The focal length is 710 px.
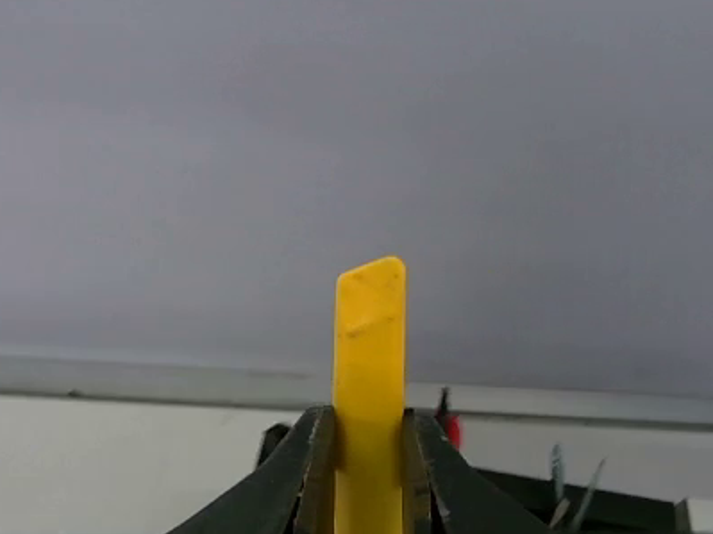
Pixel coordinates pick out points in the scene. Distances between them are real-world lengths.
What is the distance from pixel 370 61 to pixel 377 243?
0.113 m

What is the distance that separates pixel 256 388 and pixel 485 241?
0.192m

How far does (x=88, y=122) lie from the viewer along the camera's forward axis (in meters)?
0.331

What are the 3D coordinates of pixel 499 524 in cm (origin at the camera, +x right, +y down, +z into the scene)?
(1.7, 3.1, 8.2)

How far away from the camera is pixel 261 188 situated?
0.359 metres

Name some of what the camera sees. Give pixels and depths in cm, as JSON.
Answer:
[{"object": "yellow utility knife", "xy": [370, 331], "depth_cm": 13.1}]

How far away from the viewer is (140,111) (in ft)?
1.067

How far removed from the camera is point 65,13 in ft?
0.948

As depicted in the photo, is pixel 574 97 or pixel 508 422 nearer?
pixel 574 97

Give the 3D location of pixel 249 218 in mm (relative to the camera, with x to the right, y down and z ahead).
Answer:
(-56, -25, 376)

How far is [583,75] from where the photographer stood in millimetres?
300

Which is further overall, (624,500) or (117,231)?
(117,231)

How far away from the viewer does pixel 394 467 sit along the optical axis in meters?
0.127

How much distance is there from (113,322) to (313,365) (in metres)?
0.134

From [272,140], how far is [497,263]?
144mm

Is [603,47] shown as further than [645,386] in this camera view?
No

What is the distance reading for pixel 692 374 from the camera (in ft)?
1.554

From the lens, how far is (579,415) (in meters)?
0.479
